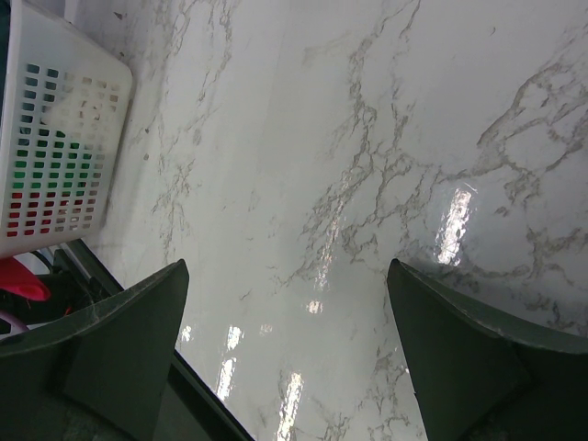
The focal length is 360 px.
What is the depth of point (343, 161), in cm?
17.5
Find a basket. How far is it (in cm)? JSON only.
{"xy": [68, 87], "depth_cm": 30.9}
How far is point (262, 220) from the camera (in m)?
0.217
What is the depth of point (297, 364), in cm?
19.3
